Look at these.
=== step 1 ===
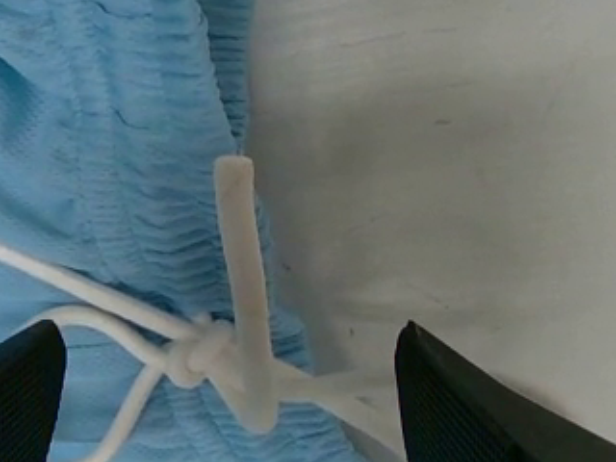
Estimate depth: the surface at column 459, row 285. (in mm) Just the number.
215
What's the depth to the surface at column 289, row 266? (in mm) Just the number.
215
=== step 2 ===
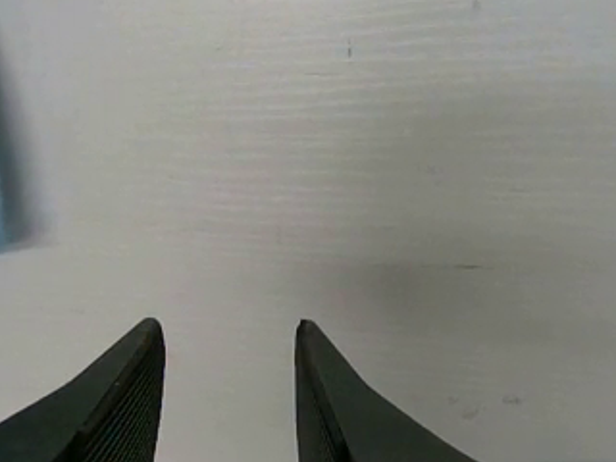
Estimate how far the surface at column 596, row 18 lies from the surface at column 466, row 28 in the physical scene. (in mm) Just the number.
34
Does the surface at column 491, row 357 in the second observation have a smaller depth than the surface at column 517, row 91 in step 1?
nope
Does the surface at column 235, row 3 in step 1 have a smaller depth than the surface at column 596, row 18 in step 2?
yep
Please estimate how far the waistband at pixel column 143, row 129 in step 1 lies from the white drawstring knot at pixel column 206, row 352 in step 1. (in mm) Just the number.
57
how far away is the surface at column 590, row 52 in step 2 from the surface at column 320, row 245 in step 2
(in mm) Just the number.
99
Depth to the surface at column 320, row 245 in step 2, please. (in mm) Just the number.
252
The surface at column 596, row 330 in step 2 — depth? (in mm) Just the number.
246
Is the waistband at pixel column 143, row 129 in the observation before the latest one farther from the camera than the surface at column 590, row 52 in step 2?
nope
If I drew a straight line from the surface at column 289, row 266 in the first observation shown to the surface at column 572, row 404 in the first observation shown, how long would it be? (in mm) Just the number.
98
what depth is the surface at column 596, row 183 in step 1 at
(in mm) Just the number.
199
